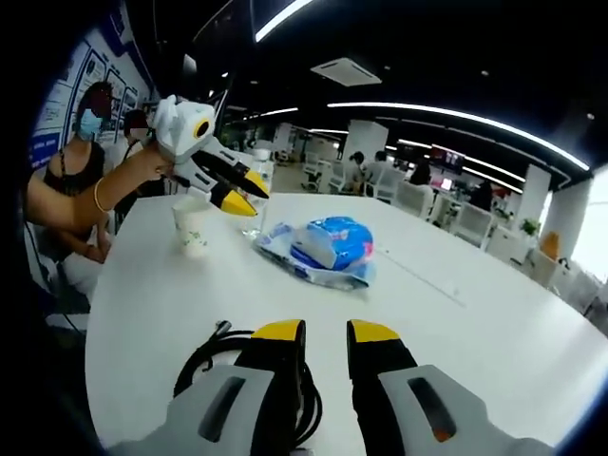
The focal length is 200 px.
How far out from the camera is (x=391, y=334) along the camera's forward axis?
84 millimetres

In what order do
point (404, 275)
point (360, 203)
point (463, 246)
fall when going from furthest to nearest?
1. point (360, 203)
2. point (463, 246)
3. point (404, 275)

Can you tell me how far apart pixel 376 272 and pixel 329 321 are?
176mm

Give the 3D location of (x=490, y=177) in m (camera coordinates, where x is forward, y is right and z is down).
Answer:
(3.782, 4.307, -1.368)

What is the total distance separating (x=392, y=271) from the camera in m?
0.400

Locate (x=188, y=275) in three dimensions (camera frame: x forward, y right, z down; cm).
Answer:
(24.6, -20.1, 6.7)

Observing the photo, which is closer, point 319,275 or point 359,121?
point 319,275

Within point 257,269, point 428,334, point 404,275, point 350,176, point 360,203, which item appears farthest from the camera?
point 350,176

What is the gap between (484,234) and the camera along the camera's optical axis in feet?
6.283

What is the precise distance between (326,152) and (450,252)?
4.845 metres

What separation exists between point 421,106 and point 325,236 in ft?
14.671

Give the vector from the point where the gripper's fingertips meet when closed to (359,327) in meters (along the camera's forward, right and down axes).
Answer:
(-0.031, 0.007, -0.004)

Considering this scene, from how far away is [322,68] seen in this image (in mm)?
2922

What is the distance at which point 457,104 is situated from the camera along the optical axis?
9.038 ft

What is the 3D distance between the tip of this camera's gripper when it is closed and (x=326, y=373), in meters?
0.100

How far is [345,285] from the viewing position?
1.019 ft

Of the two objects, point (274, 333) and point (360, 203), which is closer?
point (274, 333)

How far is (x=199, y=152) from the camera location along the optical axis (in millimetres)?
234

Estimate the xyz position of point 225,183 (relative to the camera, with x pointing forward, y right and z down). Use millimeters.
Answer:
(243, -131, -62)

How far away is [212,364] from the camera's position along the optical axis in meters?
0.141

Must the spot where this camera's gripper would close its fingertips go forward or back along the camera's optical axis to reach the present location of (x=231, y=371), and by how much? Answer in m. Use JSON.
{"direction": "back", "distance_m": 0.073}

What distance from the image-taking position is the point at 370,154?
4797 mm

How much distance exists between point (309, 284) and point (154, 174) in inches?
11.87

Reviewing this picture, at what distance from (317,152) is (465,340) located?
519.8 centimetres

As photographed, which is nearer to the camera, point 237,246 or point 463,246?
point 237,246

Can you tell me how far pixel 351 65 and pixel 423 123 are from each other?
2.695 meters

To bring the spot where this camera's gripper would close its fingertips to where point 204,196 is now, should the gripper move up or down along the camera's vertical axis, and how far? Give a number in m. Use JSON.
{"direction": "up", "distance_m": 0.099}
